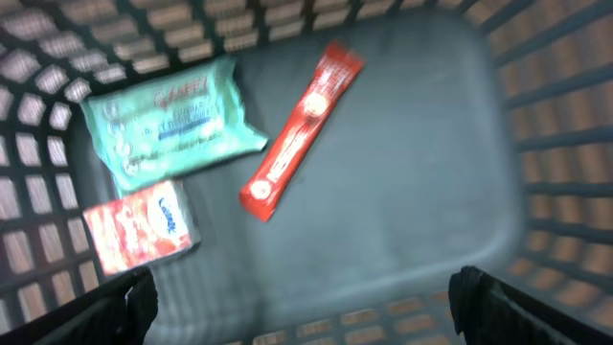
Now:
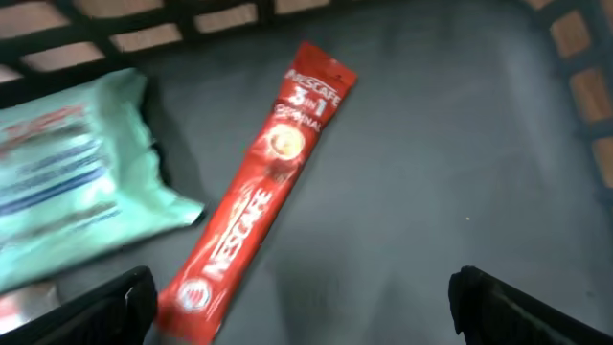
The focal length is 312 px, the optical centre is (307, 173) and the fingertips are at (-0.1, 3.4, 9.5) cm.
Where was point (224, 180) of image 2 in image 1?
[279, 125]
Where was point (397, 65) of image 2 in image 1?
[390, 58]
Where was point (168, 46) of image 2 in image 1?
[248, 47]
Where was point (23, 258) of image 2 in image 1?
[174, 161]
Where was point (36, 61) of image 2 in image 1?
[183, 54]
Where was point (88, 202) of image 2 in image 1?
[208, 133]
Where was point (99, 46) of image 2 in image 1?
[213, 47]
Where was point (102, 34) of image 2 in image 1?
[217, 40]
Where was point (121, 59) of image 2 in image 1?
[222, 53]
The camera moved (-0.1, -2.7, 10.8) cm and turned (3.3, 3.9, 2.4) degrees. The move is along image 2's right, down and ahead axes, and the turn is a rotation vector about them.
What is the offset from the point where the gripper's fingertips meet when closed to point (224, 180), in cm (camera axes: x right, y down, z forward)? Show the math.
Match in image 1: (279, 125)
Lens distortion: small
Corrected for the turn = (279, 125) rotated by (-3.3, -3.9, -2.4) degrees = (256, 145)
Parallax in y = 145 - 180 = -35 px
Pixels from centre = 145 - 173 = -28 px
Depth = (focal length × move down - pixels from centre × move ahead) / parallax = (312 × (-2.7) - (-28) × 10.8) / (-35) = (-842.4 - (-302.4)) / (-35) = -540 / (-35) = 15.4 cm
Right of the camera = (x - centre x) × depth / focal length = (224 - 307) × 15.4 / 312 = -4.1 cm
Down from the camera = (y - centre y) × depth / focal length = (180 - 173) × 15.4 / 312 = 0.3 cm
Offset = (right, down, depth) - fingertips = (-4.1, 0.3, 15.4) - (-0.1, 3.4, 9.5) = (-4.0, -3.1, 5.9) cm
Between the fingers? no
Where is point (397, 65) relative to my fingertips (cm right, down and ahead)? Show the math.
Match in image 1: (390, 58)
Lens distortion: small
Corrected for the turn = (390, 58) rotated by (-3.3, -3.9, -2.4) degrees = (362, 77)
Parallax in x = 362 - 397 = -35 px
Pixels from centre = 362 - 307 = 55 px
Depth = (focal length × move right - pixels from centre × move ahead) / parallax = (312 × (-0.1) - 55 × 10.8) / (-35) = (-31.2 - 594) / (-35) = -625.2 / (-35) = 17.9 cm
Right of the camera = (x - centre x) × depth / focal length = (397 - 307) × 17.9 / 312 = 5.2 cm
Down from the camera = (y - centre y) × depth / focal length = (65 - 173) × 17.9 / 312 = -6.2 cm
Offset = (right, down, depth) - fingertips = (5.2, -6.2, 17.9) - (-0.1, 3.4, 9.5) = (5.3, -9.6, 8.4) cm
Between the fingers? no
